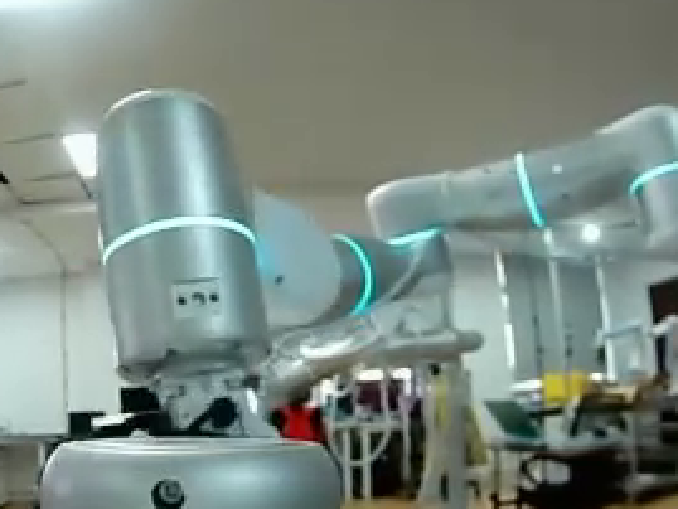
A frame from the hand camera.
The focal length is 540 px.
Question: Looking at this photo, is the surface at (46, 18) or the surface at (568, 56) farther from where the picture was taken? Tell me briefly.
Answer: That would be the surface at (568, 56).

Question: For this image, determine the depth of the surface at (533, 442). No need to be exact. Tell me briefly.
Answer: I'd estimate 7 feet.

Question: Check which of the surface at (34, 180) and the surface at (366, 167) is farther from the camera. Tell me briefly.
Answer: The surface at (366, 167), it's more distant.

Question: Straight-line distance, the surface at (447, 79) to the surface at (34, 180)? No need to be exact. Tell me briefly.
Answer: That's roughly 9 feet.

